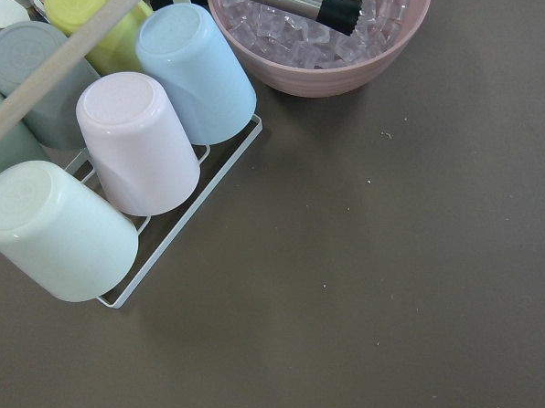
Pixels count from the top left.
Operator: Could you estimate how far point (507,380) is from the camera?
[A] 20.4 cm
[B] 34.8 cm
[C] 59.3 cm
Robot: [B]
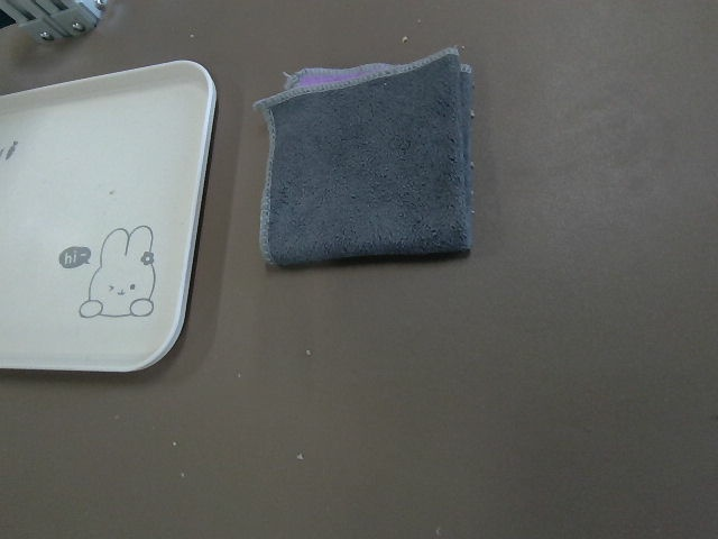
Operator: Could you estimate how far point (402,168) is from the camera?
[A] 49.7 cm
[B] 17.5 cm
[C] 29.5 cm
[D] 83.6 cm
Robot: [C]
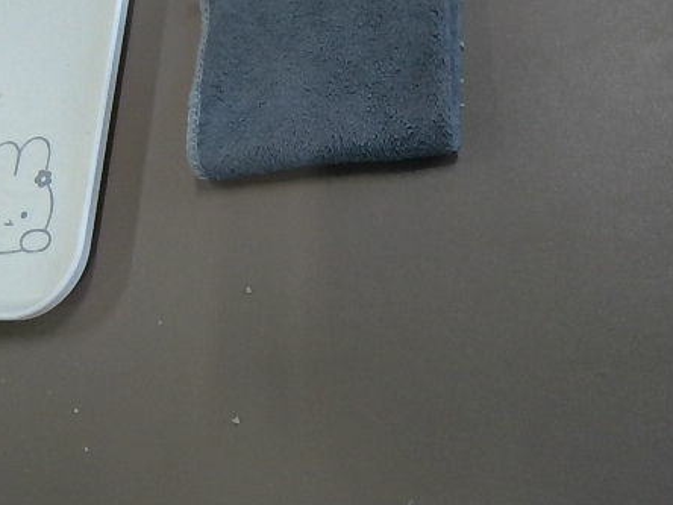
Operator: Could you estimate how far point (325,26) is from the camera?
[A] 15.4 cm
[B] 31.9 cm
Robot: [B]
